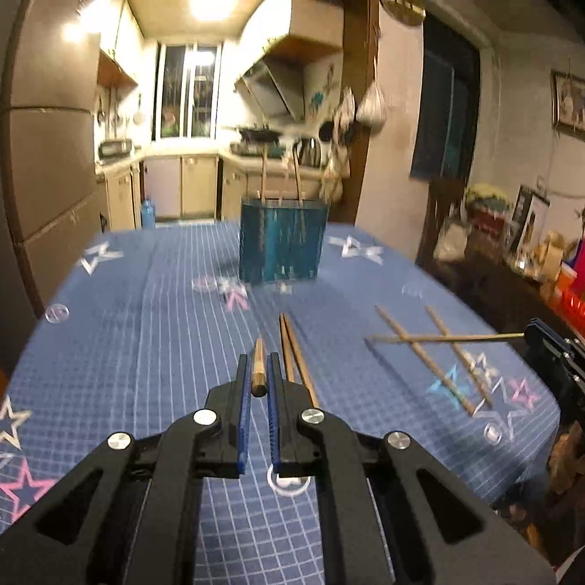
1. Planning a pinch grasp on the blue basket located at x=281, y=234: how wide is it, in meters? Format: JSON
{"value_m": 0.138}
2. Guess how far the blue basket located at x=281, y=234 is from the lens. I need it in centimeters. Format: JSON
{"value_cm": 42.5}
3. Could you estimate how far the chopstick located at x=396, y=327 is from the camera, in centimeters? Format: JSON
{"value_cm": 38.5}
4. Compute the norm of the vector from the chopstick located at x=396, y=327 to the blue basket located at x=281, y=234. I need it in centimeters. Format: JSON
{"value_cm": 23.0}
